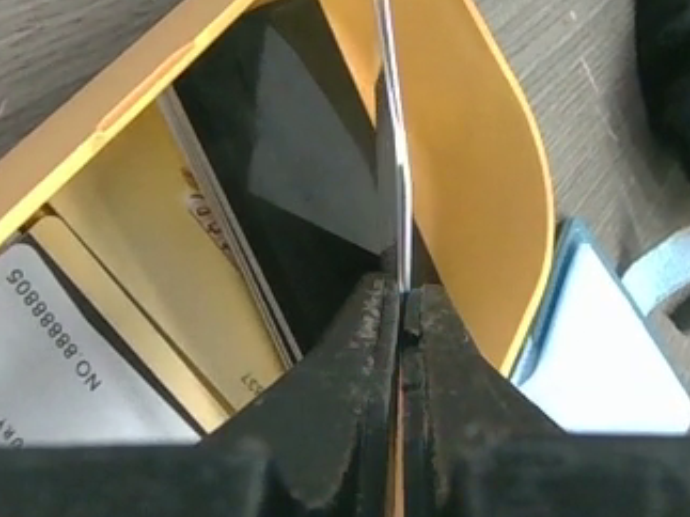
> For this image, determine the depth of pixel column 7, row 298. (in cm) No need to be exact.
15 centimetres
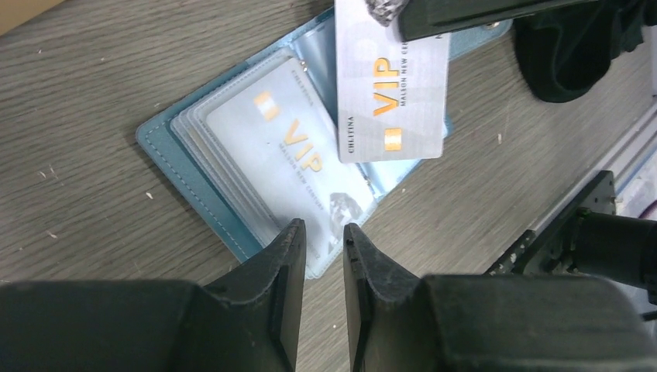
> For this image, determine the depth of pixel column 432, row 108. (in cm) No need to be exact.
17 centimetres
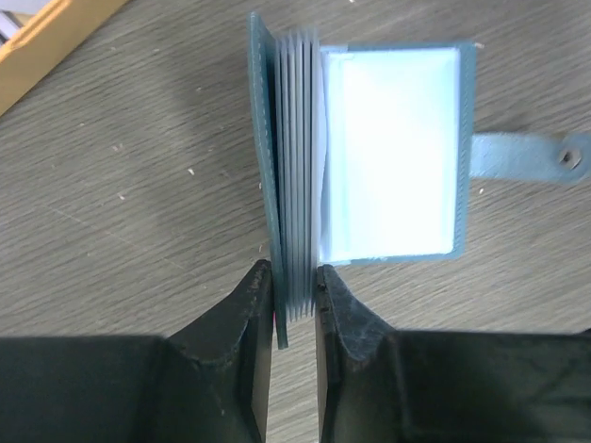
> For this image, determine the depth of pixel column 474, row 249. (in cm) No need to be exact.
22 centimetres
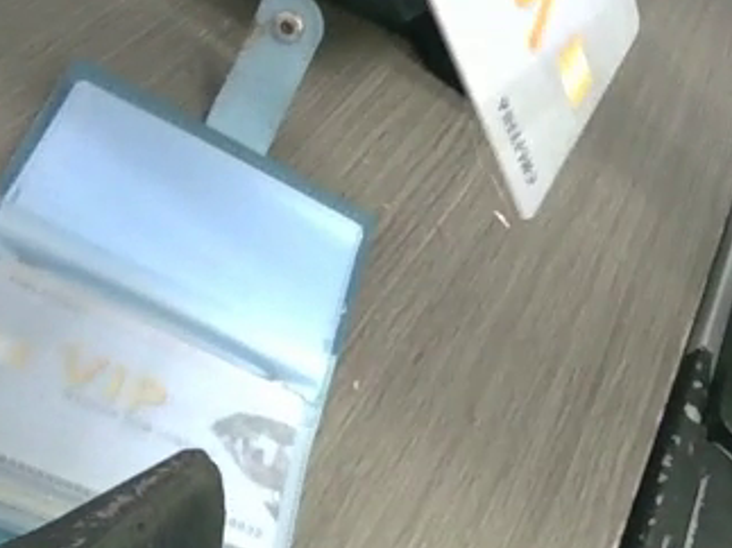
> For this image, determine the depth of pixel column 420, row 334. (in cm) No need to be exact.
33 centimetres
